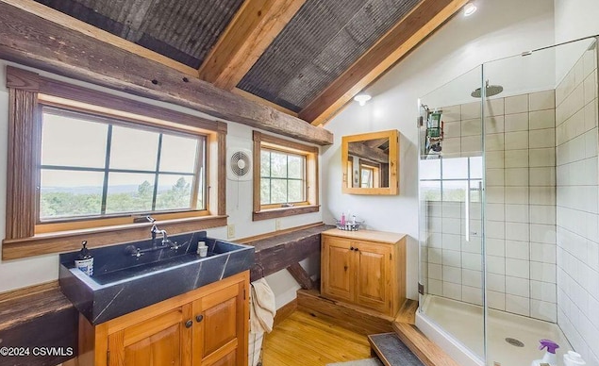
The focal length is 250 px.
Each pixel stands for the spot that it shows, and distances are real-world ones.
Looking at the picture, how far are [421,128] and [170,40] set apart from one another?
243cm

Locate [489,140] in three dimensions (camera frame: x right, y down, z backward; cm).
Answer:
(179, -41, -236)

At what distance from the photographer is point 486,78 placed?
228 centimetres

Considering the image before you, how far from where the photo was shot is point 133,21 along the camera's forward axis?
1.49m

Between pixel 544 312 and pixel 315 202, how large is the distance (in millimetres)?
2413

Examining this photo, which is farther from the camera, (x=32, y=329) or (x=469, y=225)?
(x=469, y=225)

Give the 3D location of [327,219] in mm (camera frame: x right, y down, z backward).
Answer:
(390, 499, -3424)

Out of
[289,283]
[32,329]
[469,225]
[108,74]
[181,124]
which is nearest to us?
[32,329]

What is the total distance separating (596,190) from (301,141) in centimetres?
249

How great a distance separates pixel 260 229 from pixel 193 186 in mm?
789

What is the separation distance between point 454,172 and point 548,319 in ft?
4.73

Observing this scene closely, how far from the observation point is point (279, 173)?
9.94 feet

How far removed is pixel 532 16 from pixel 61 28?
11.8 ft

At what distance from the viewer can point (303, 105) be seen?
295 centimetres

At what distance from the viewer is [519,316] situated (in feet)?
7.28

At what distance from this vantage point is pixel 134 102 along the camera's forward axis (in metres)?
1.62

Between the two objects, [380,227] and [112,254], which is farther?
[380,227]

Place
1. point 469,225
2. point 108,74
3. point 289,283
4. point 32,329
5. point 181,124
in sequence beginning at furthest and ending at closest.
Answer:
point 289,283 → point 469,225 → point 181,124 → point 108,74 → point 32,329

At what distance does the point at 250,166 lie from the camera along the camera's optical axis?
8.01 ft

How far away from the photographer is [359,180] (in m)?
3.07

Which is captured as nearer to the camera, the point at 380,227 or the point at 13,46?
the point at 13,46

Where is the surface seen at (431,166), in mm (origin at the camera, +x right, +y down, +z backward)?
(1374, -172, -2592)

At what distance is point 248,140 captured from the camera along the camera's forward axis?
2.44m
